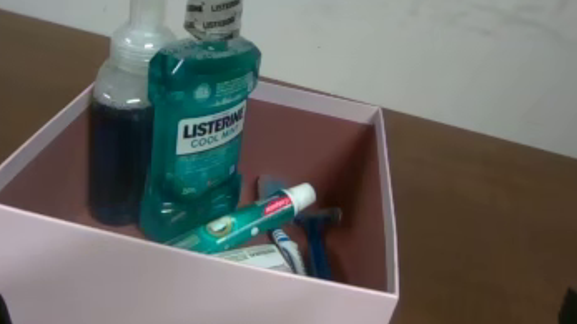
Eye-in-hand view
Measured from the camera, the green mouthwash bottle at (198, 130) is 321 millimeters away.
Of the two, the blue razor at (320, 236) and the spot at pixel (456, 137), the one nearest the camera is the blue razor at (320, 236).
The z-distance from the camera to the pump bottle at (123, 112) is 324 millimeters.
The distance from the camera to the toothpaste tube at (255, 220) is 370 millimeters.
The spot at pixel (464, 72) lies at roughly 590 millimeters from the camera.
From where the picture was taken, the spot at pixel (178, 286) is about 239 millimeters away.
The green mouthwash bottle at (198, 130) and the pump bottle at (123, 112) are 48 millimeters apart.
